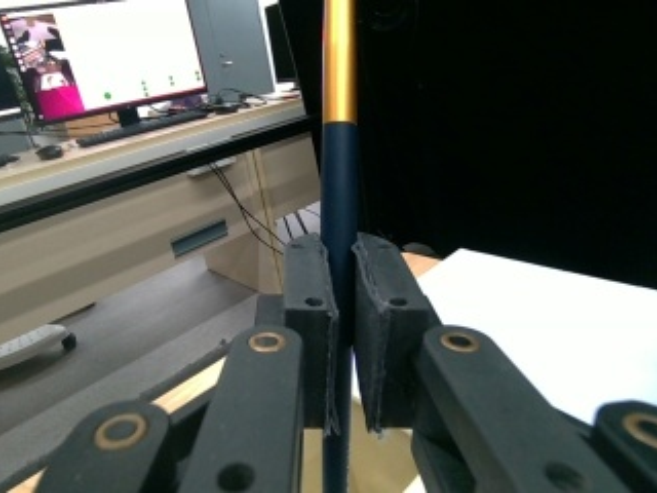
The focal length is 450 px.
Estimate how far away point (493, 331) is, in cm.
40.2
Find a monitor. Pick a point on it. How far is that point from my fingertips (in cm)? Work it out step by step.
Where the fingertips would meet: at (330, 276), depth ≈ 11.4 cm
Monitor: at (105, 54), depth ≈ 149.1 cm
Forward = object depth - fingertip depth = 149.1 - 11.4 = 137.7 cm
Right of the fingertips ≈ -63.8 cm
Down from the fingertips ≈ -65.5 cm
Distance = sqrt(forward^2 + right^2 + down^2) = sqrt(137.7^2 + (-63.8)^2 + (-65.5)^2) = 165.3 cm
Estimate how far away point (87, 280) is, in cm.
130.1
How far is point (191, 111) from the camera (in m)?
1.631
